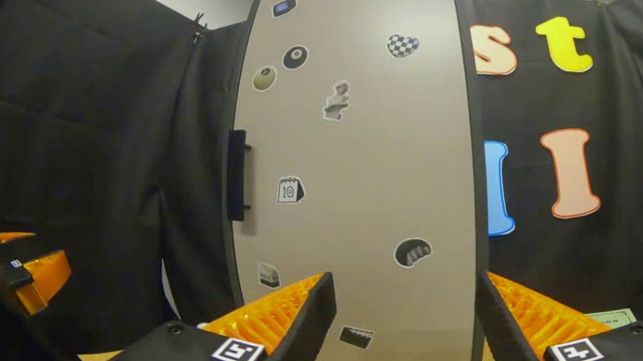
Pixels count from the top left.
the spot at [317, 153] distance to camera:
0.405 metres
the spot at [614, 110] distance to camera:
0.526 metres
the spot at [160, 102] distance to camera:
1.182 metres
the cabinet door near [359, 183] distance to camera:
0.377 metres
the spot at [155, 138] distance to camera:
1.161 metres
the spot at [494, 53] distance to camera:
0.793 metres
